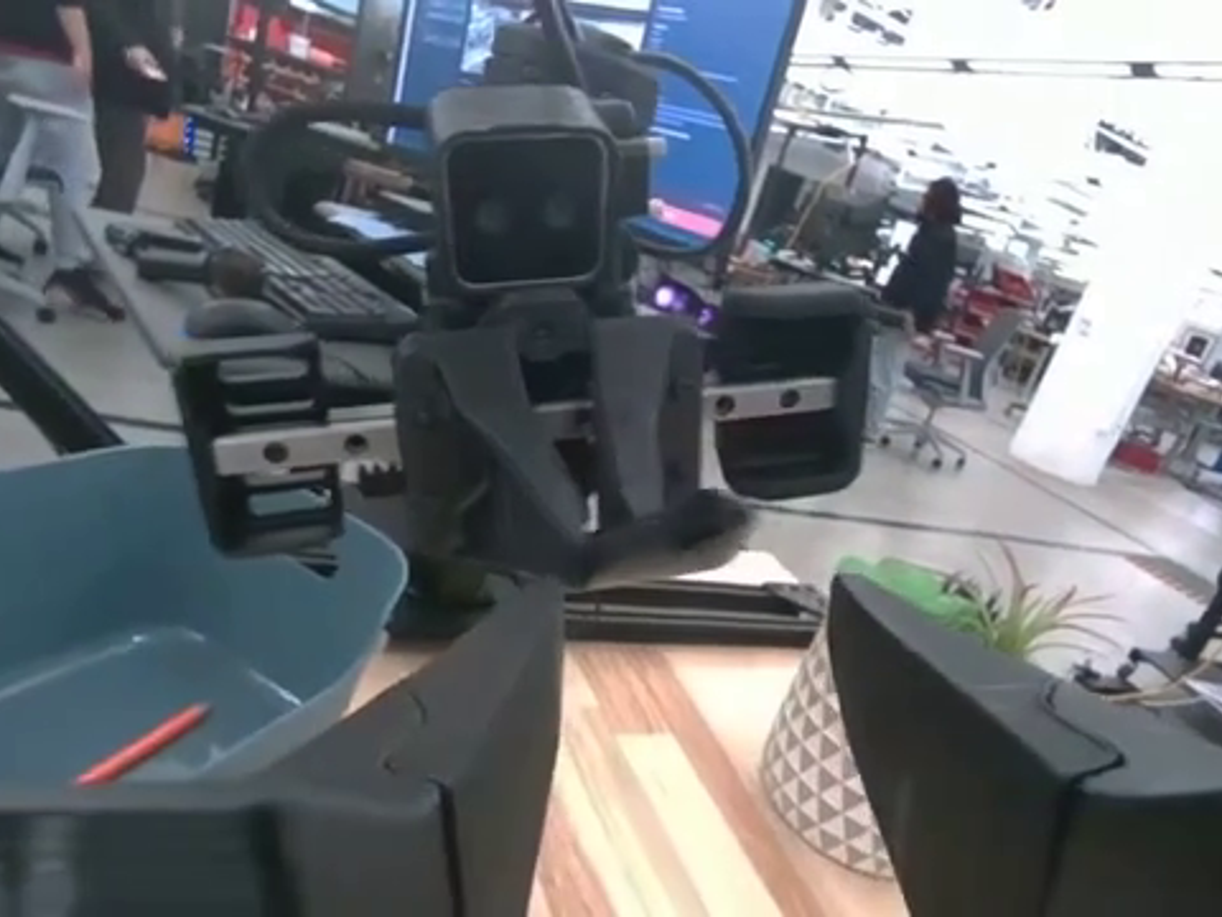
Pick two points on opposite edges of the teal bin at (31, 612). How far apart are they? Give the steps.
True span ≈ 15.3 cm
Edges: (97, 455), (106, 758)
Span in the image = √((106 - 97)² + (758 - 455)²) = 303 px
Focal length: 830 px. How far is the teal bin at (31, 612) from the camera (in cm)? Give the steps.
Depth = focal length × true span / span in the image = 830 × 15.3 / 303 = 41.9 cm
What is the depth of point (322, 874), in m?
0.040
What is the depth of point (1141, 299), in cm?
499.4
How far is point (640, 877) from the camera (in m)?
0.446
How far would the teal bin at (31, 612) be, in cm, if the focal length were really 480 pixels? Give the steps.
Depth = focal length × true span / span in the image = 480 × 15.3 / 303 = 24.2 cm
